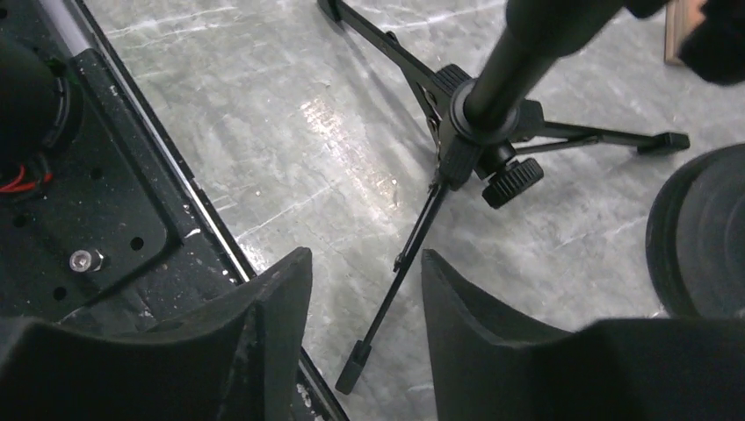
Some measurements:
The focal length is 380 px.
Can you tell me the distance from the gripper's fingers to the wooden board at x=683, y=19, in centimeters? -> 20.1 centimeters
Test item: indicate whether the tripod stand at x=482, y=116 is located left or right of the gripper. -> Right
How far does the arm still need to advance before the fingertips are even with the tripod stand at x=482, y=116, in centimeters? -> 1.3 centimeters
